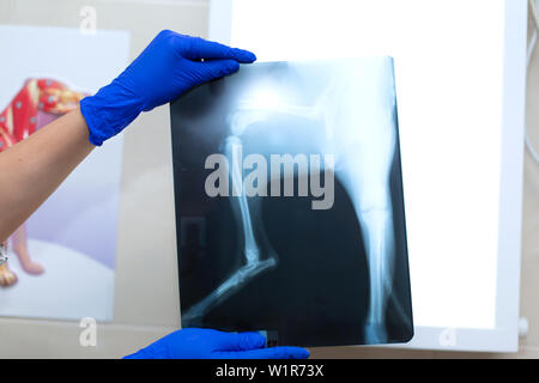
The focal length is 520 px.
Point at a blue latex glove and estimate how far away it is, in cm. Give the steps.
Position in the image: (216, 347)
Edges: (125, 357), (307, 352)
Size in the image = √((307 - 125)² + (357 - 352)²) = 182 px
Real size ≈ 18.6 cm
Depth = focal length · real size / size in the image = 520 · 18.6 / 182 = 53.1 cm
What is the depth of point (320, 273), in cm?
53.8
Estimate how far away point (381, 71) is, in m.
0.541
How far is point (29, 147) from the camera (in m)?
0.534
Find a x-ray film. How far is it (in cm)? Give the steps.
Position in the image: (294, 204)
Edges: (277, 62), (310, 345)
Size in the image = √((310 - 277)² + (345 - 62)²) = 285 px
Real size ≈ 29.8 cm
Depth = focal length · real size / size in the image = 520 · 29.8 / 285 = 54.4 cm
